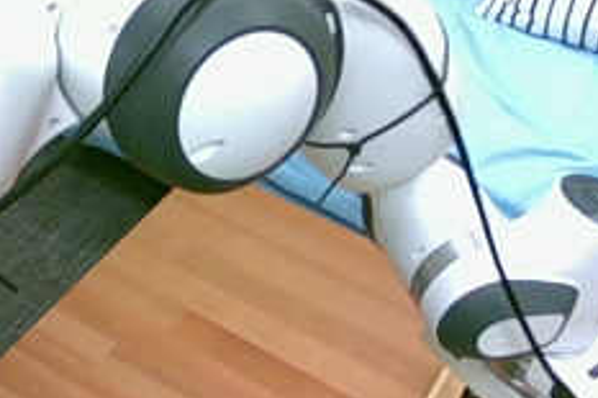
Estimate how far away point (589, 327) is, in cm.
83.7
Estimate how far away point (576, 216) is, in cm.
77.0
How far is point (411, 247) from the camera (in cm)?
81.6
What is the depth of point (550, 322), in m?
0.776
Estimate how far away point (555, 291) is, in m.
0.770
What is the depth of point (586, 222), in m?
0.767
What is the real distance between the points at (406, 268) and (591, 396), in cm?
18.8
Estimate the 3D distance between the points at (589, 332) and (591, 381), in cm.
4.1
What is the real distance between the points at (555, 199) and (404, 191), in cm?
22.6
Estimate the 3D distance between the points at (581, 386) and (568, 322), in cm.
8.5
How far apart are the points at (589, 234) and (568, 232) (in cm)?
1.5
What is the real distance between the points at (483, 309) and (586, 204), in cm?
11.3
